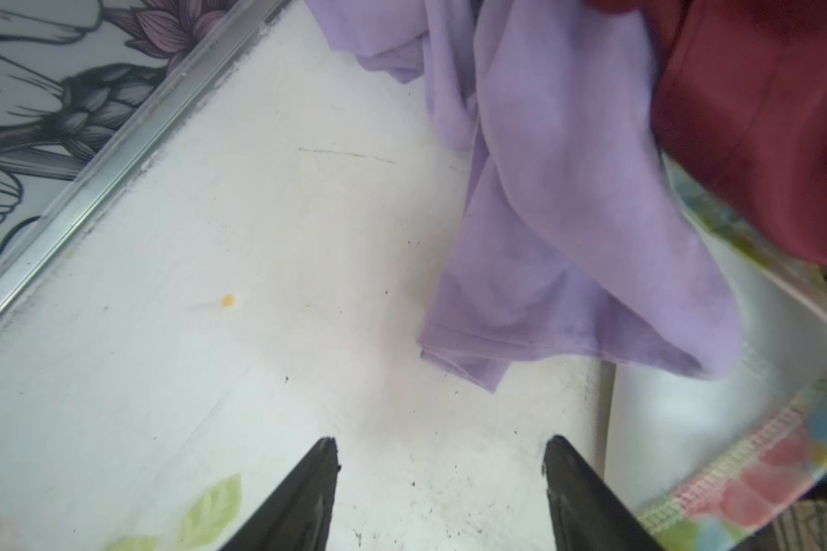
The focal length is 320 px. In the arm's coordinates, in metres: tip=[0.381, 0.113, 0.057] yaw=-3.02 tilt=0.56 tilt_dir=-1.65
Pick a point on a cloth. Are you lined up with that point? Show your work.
Cloth: pixel (783, 110)
Spot straight below the gripper: (427, 410)
Offset right in the picture ≈ 0.080 m
Offset up in the picture ≈ 0.086 m
Picture right, in the arm's axes = (cos(yaw), sin(yaw)) = (cos(-3.02), sin(-3.02)) = (-0.993, -0.121)
Picture up, in the arm's axes = (-sin(yaw), cos(yaw)) = (0.121, -0.993)
Move = offset right * picture right + offset up * picture up = 0.080 * (-0.993, -0.121) + 0.086 * (0.121, -0.993) = (-0.069, -0.095) m
Target = tip + move = (0.381, 0.113) + (-0.069, -0.095) = (0.312, 0.018) m
Distance to move = sqrt((-0.069)^2 + (-0.095)^2) = 0.117 m
Lined up (within 0.02 m)? 0.117 >= 0.02, so no
